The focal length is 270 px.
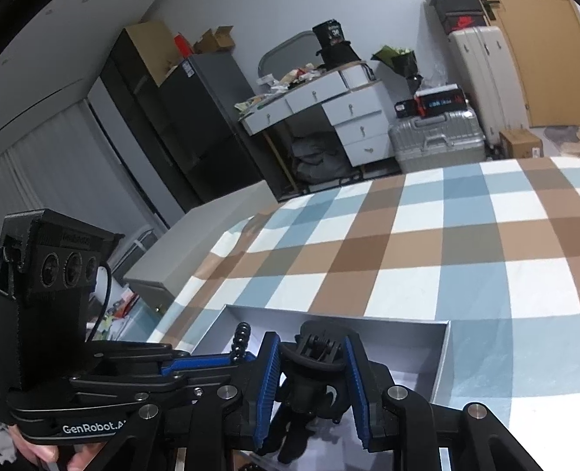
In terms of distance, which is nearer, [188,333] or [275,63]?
[188,333]

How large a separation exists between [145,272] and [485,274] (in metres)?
0.656

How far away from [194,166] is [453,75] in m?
2.257

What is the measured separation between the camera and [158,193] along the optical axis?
2887 mm

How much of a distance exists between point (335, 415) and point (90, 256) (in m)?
0.179

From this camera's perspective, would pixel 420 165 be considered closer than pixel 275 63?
Yes

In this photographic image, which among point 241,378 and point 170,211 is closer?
point 241,378

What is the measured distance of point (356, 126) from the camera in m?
1.509

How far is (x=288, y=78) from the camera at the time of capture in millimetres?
1594

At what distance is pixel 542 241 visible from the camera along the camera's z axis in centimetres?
16.6

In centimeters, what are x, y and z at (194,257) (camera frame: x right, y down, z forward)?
(-18.8, 4.0, 50.2)

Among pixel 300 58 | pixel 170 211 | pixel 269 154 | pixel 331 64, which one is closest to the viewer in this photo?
pixel 331 64

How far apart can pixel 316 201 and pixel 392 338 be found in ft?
1.250

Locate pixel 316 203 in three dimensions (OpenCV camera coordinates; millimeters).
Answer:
(48, -60, 494)

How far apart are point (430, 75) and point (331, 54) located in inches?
24.17

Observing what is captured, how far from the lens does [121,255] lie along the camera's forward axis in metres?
1.559

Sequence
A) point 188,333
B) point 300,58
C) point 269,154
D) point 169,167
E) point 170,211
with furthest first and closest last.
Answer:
point 170,211 > point 169,167 > point 269,154 > point 300,58 > point 188,333

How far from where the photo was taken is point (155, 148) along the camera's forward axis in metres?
2.468

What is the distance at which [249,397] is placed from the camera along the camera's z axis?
0.236 feet

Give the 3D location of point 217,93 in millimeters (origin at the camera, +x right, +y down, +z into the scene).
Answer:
(-561, -1085, 1779)

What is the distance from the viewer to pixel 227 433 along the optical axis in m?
0.059

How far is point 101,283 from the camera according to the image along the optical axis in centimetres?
103.2

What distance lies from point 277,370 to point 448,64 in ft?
6.640
